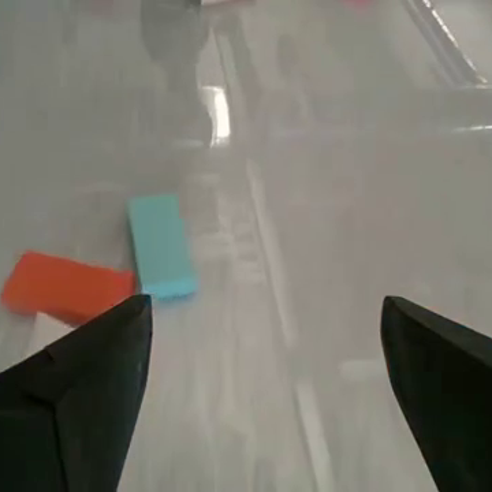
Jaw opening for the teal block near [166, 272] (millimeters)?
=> Close to 29 millimeters.
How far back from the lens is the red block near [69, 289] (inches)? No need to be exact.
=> Its depth is about 9 inches.
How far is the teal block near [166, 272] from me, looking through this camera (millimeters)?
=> Estimated at 238 millimeters.
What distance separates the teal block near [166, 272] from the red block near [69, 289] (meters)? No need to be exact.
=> My estimate is 0.05 meters.
